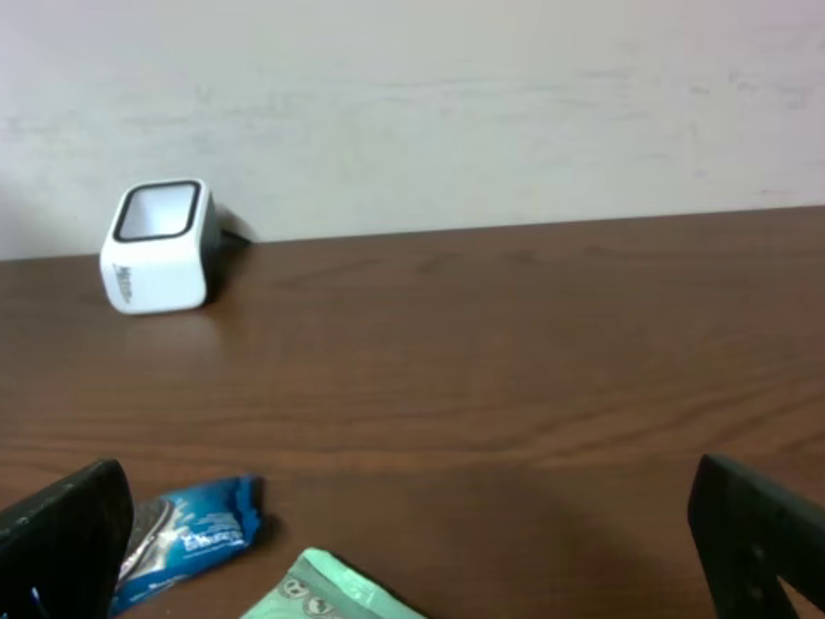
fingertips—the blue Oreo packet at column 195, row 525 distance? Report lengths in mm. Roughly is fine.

209

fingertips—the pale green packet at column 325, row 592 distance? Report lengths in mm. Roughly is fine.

179

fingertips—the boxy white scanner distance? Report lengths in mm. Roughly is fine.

448

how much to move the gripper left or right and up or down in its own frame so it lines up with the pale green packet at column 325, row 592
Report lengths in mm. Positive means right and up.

-34, -145

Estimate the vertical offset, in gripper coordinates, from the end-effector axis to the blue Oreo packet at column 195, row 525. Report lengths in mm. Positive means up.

-134

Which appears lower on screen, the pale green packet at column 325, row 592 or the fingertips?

the pale green packet at column 325, row 592

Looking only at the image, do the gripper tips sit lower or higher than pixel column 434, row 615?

higher

